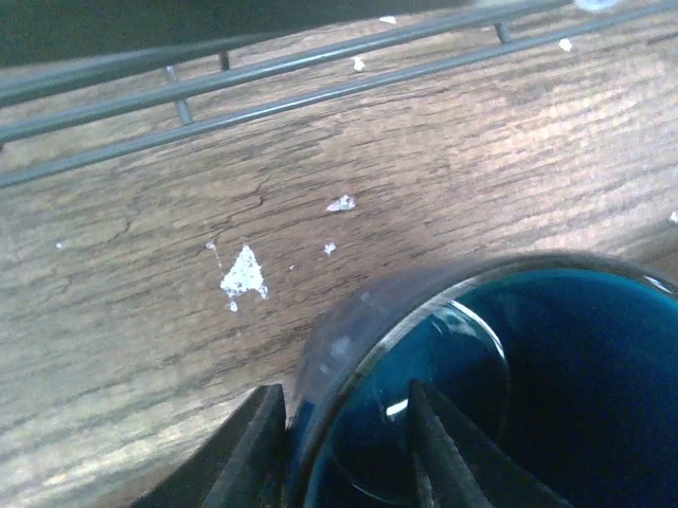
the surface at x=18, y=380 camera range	13.0 centimeters
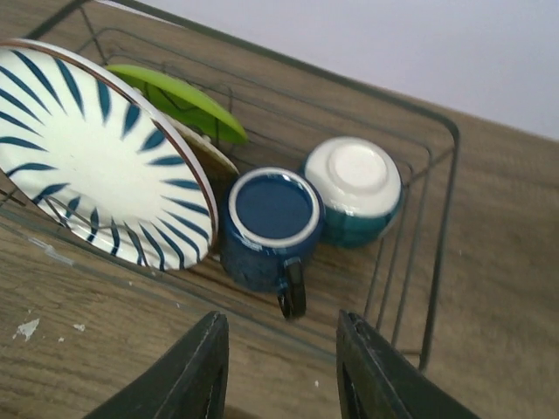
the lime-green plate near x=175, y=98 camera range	30.7 centimeters
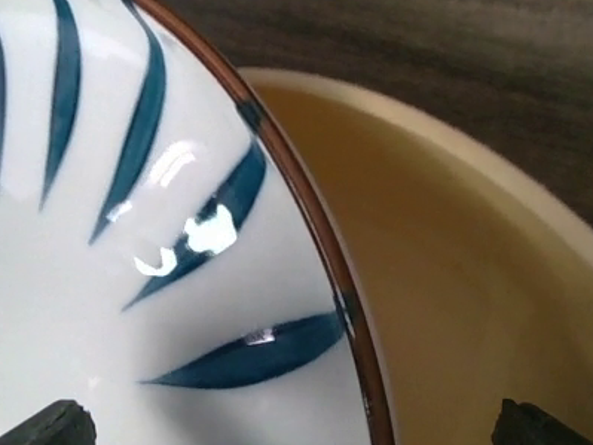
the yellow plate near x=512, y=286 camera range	10.9 centimeters
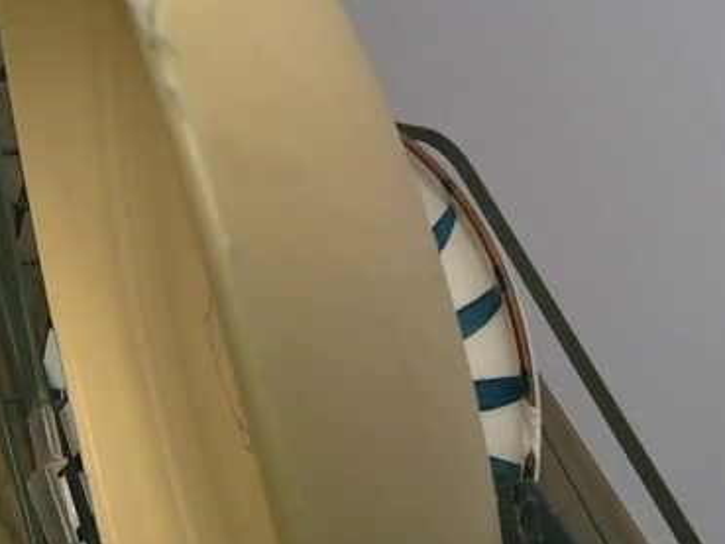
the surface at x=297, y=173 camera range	6.2 centimeters
